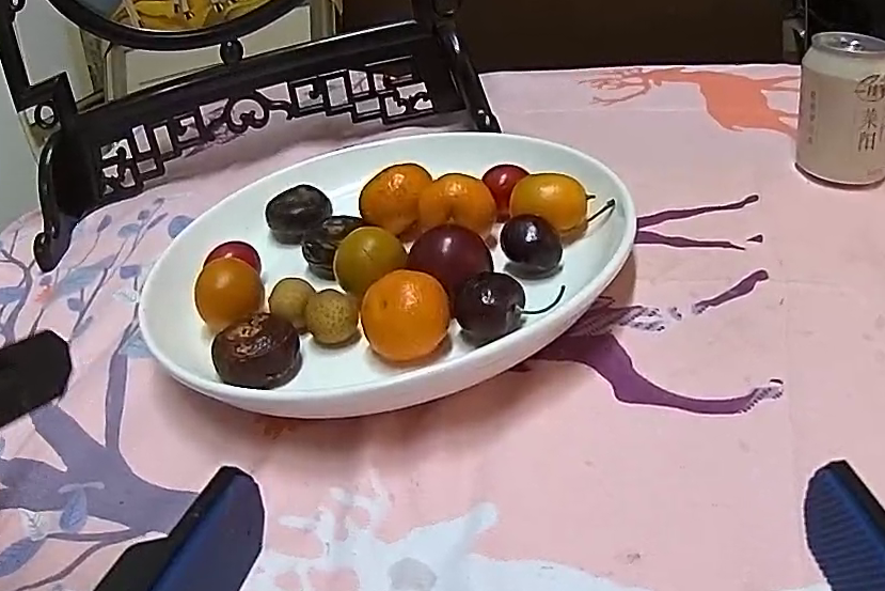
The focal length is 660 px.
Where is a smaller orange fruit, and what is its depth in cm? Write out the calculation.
Location: (401, 312)
Opposite edges: (360, 320), (449, 312)
Size in pixels = sqrt((449 - 360)**2 + (320 - 312)**2) = 89 px
Real size ~ 3.7 cm
Distance = focal length * real size / size in pixels = 660 * 3.7 / 89 = 27.4 cm
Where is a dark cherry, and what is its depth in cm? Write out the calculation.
Location: (533, 245)
Opposite edges: (513, 218), (550, 273)
Size in pixels = sqrt((550 - 513)**2 + (273 - 218)**2) = 66 px
Real size ~ 3.2 cm
Distance = focal length * real size / size in pixels = 660 * 3.2 / 66 = 32.0 cm
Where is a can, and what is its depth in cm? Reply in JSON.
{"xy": [847, 105], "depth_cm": 35.5}
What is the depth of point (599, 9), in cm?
109.8
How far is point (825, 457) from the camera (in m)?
0.216
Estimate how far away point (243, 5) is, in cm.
44.0
